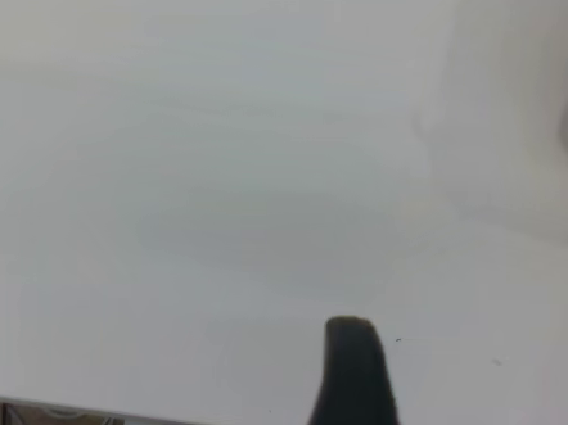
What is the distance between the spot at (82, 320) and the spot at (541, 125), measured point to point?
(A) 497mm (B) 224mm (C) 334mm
C
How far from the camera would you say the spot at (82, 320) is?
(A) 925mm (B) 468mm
B
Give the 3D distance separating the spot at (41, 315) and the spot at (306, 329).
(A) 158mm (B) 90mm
A
